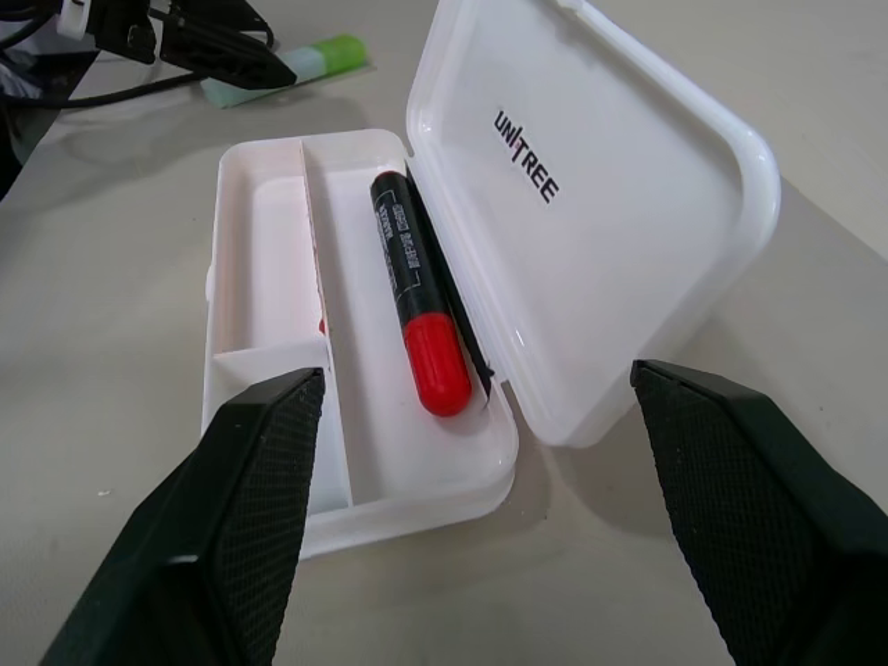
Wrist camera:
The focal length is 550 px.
Camera distance of the red marker?
A: 26 cm B: 17 cm
B
